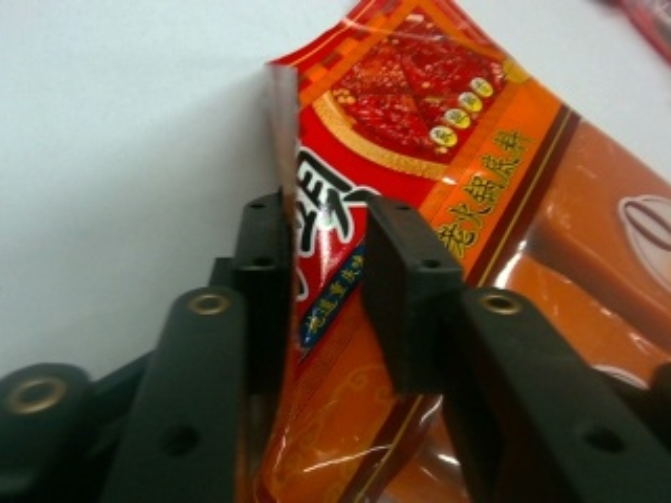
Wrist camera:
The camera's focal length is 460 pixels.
Tell me if the spot at pixel (145, 204) is nearer to the camera than 63 mm.
Answer:
No
From the camera's point of view, is the spot at pixel (365, 321) or the spot at pixel (669, 53) farther away? Answer in a sentence.
Answer:
The spot at pixel (669, 53) is the more distant one.
How far away from the viewer does the spot at pixel (342, 210) sit? No need to be exact. Tell me briefly.
Answer:
114 mm.
